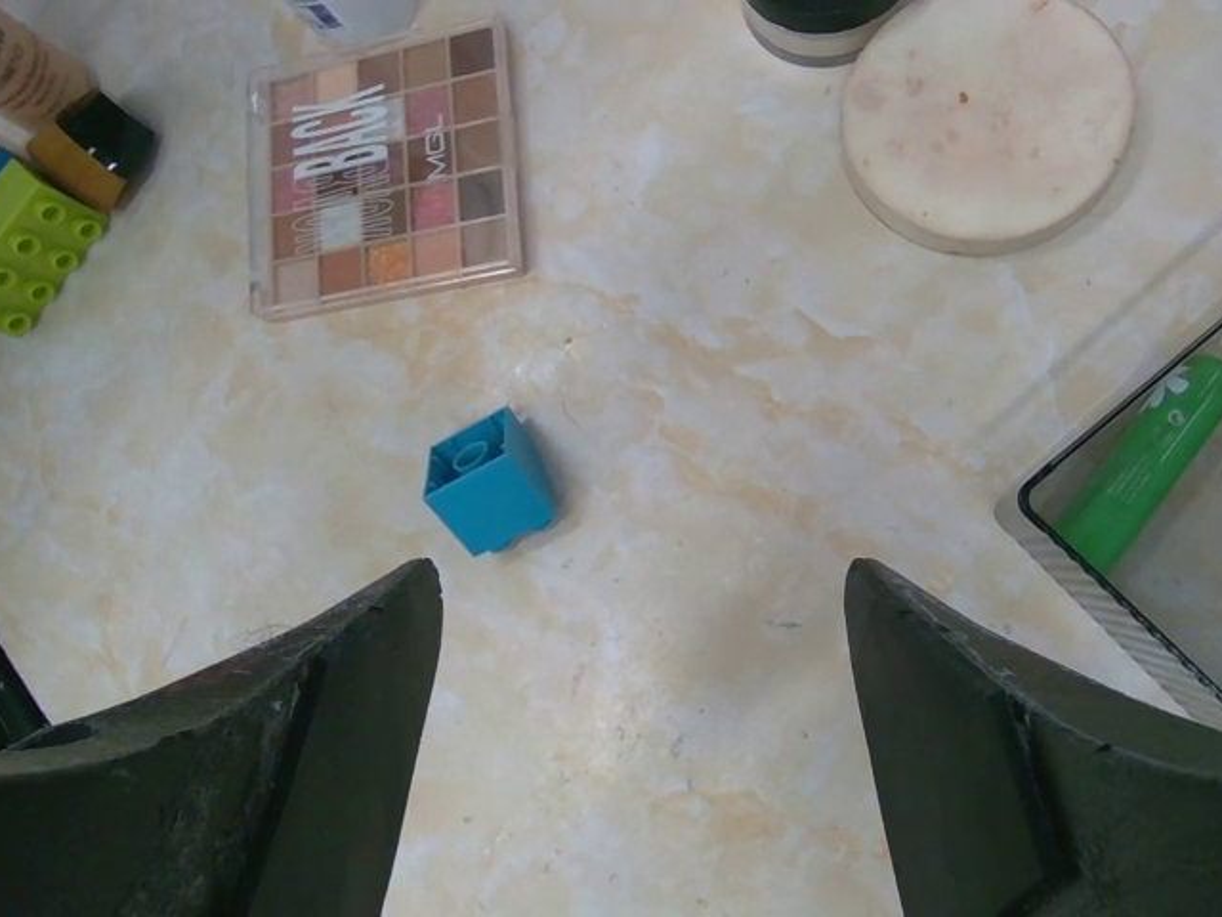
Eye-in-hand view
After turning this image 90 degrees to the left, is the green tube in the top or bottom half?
top

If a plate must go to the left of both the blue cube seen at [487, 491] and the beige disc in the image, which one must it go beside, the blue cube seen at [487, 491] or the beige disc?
the blue cube

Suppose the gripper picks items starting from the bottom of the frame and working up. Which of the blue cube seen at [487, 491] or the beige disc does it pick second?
the beige disc

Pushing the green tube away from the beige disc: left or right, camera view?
right

